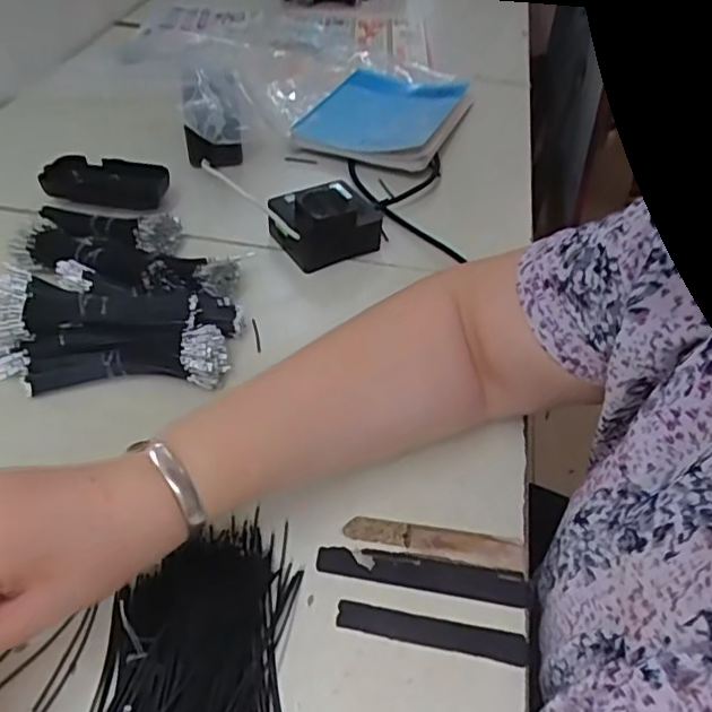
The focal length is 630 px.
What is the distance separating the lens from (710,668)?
0.724ft

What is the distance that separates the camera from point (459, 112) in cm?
70.5

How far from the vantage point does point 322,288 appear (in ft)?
1.722

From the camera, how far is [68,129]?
664 millimetres

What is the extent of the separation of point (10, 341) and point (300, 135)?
1.188 feet

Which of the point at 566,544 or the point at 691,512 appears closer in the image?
the point at 691,512

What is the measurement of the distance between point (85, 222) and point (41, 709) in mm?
381

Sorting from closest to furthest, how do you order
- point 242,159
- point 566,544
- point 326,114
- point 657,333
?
point 657,333 → point 566,544 → point 242,159 → point 326,114

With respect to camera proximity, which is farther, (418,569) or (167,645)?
(418,569)

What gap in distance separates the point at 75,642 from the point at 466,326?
0.266 metres

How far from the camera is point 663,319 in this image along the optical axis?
28.0cm

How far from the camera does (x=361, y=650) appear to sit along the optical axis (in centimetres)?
31.9

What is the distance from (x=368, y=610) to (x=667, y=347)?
198 mm

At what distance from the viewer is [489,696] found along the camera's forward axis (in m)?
0.307

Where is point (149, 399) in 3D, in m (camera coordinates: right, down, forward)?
(-0.142, 0.030, 0.434)

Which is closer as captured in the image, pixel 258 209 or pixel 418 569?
pixel 418 569

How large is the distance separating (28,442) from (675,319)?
392mm

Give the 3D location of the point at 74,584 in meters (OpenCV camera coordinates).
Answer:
(-0.121, 0.099, 0.272)

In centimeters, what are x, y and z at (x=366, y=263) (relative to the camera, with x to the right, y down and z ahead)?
(0.9, -7.9, 54.2)

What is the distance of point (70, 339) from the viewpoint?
44.0 cm

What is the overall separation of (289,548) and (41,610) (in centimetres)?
12.9

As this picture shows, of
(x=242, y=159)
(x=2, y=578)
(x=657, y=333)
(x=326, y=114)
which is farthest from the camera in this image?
(x=326, y=114)

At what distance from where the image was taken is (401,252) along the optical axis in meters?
0.552
